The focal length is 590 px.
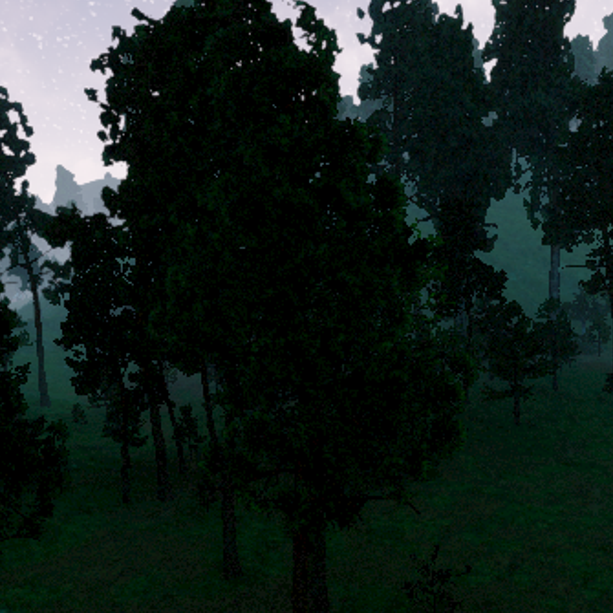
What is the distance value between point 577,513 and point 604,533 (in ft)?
11.9

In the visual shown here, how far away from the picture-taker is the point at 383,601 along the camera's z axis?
36.9 m

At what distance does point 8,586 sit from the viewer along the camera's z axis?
119 ft

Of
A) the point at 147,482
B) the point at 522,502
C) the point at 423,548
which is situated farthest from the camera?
the point at 147,482

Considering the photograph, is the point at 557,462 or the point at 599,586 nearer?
the point at 599,586

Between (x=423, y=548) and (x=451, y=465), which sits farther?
(x=451, y=465)

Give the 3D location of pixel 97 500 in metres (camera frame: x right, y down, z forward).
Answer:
(-19.26, 17.82, 51.15)

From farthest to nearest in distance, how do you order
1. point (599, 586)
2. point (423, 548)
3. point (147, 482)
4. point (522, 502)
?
point (147, 482) → point (522, 502) → point (423, 548) → point (599, 586)

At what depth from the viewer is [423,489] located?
54.1 m

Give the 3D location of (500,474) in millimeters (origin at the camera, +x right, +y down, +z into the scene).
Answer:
(18201, 16253, 57362)

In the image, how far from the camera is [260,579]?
39555 mm

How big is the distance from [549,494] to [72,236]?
4681 cm

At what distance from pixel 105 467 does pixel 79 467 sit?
2597 mm

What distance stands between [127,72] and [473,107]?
152 ft

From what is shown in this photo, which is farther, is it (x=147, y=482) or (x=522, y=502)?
(x=147, y=482)

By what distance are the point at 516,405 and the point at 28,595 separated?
2062 inches

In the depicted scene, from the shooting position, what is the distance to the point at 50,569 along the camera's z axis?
3866cm

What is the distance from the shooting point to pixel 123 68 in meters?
55.1

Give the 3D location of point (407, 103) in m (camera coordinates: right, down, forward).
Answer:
(13.05, -27.22, 82.38)

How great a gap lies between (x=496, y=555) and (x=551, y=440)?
2575cm

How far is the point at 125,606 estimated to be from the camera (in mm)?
35436

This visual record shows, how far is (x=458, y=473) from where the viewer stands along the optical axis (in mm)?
57986

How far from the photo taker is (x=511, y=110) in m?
83.7
